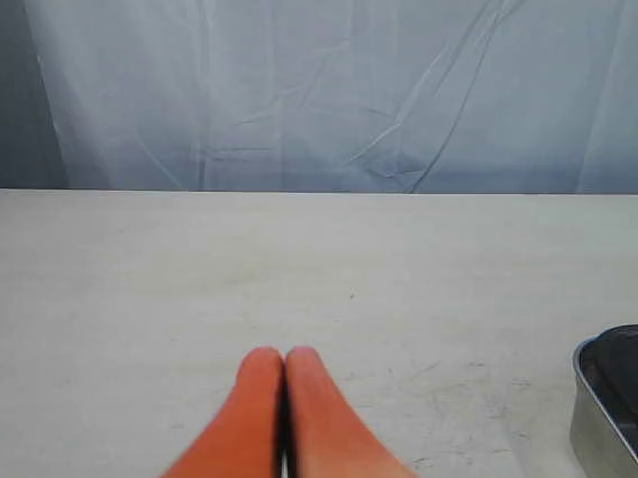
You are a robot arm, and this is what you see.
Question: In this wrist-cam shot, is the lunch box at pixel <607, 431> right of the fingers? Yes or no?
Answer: Yes.

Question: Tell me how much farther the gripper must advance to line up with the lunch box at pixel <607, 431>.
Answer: About 141 mm.

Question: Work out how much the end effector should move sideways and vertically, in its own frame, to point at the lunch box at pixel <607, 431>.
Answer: Right: 172 mm and down: 124 mm.

